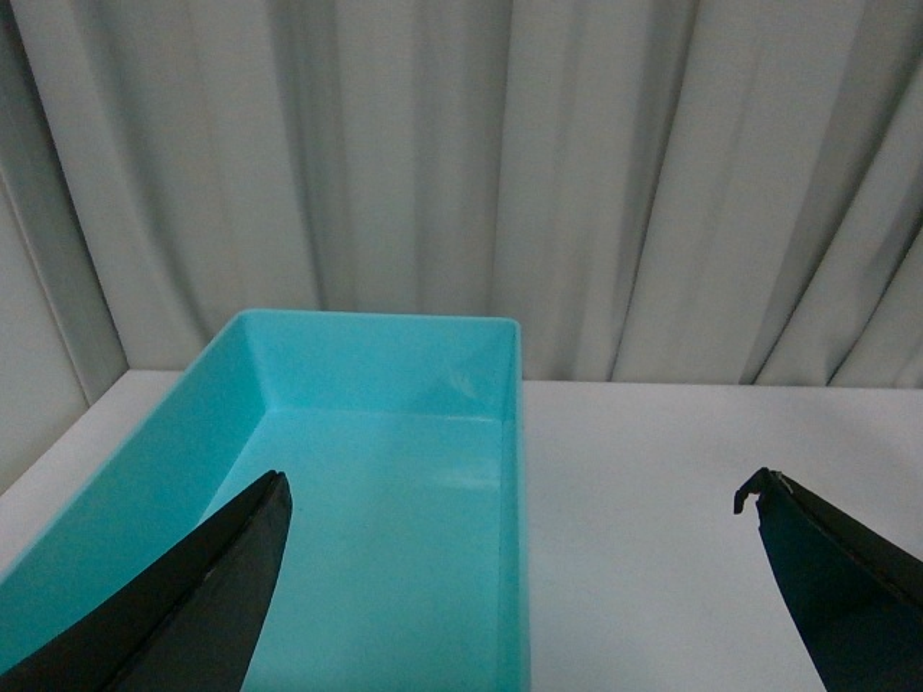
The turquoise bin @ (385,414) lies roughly 0.435 m from the fingertips.
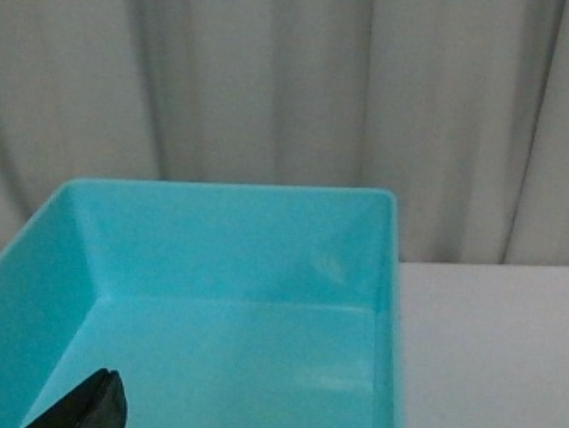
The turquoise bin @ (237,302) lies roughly 0.436 m from the fingertips.
